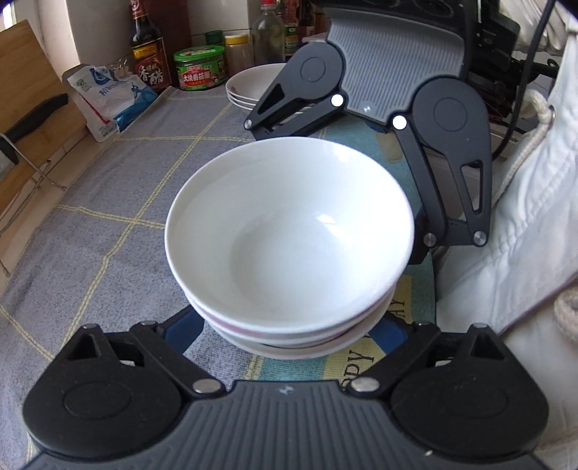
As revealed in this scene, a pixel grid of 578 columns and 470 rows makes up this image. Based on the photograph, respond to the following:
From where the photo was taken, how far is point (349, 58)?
0.126m

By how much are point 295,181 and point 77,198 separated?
0.293m

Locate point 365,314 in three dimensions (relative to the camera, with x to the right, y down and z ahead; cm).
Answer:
(2.6, 2.4, 8.6)

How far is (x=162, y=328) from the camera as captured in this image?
0.099 m

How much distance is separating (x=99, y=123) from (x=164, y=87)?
158mm

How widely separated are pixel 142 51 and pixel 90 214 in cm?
34.9

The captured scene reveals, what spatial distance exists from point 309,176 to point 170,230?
0.078 metres

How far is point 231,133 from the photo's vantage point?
0.328 meters

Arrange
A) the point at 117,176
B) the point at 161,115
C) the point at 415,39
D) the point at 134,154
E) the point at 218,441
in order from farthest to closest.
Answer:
1. the point at 161,115
2. the point at 134,154
3. the point at 117,176
4. the point at 415,39
5. the point at 218,441

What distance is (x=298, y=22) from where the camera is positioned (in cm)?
49.5

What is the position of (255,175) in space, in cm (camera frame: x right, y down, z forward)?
(-1.7, -3.7, 14.4)

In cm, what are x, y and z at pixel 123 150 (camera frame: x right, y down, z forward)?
(-23.4, -13.3, 32.2)

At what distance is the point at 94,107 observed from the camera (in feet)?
1.064

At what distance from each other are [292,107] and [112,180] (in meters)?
0.249

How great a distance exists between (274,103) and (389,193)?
108 mm

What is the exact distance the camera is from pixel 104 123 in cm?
35.4

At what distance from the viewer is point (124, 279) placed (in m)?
0.193

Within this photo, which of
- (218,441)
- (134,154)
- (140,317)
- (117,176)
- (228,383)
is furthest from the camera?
(134,154)

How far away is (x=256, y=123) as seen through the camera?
174mm

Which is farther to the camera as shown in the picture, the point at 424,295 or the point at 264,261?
the point at 424,295

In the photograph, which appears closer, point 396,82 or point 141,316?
point 396,82

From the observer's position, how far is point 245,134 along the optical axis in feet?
1.064

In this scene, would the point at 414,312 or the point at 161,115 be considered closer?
the point at 414,312
